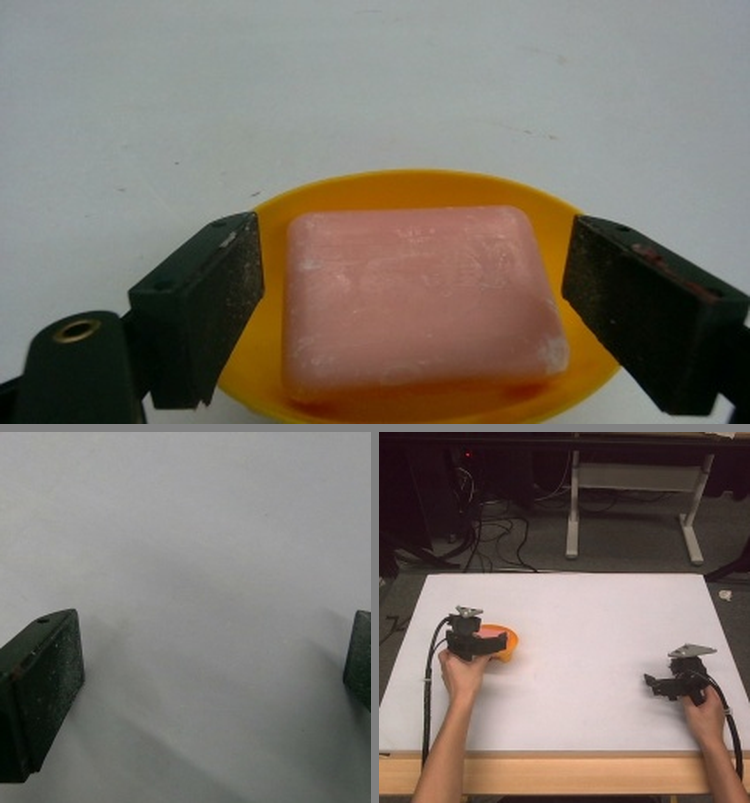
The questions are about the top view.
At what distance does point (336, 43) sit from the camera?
0.794 ft

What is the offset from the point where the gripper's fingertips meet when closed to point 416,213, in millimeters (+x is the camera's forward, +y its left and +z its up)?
(5, -3, 7)

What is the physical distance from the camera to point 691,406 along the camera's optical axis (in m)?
0.066

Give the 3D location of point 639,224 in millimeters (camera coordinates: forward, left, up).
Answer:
(185, -128, -6)

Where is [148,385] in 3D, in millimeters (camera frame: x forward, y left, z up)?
(65, 39, -30)

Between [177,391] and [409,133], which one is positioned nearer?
[177,391]

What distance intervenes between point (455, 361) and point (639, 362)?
0.040 meters

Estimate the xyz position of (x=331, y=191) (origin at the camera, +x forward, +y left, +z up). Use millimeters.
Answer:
(127, 14, 7)

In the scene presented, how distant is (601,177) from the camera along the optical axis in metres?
0.199

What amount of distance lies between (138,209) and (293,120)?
0.086 m

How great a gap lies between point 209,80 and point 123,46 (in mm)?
64

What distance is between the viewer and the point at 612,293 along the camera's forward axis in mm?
81

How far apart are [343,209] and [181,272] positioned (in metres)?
0.068

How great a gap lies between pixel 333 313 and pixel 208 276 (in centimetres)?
4.1

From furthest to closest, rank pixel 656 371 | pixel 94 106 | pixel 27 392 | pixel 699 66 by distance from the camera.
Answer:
pixel 699 66 → pixel 94 106 → pixel 656 371 → pixel 27 392

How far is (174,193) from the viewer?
181mm

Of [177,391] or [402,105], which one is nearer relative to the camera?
[177,391]

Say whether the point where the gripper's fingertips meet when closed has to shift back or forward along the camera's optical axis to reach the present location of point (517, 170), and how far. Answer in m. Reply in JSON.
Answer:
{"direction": "forward", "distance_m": 0.085}

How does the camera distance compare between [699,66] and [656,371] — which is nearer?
[656,371]

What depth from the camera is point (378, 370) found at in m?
0.097

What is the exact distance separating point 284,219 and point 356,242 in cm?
2.2

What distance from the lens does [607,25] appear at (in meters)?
0.267

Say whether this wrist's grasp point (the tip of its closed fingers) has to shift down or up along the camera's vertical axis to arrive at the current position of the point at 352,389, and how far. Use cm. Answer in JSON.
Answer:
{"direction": "down", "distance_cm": 3.7}

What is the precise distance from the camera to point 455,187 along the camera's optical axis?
13.3 cm

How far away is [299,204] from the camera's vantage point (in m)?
0.116

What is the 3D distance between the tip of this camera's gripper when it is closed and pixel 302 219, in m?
0.032

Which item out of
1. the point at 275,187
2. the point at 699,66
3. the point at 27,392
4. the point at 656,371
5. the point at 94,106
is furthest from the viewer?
the point at 699,66
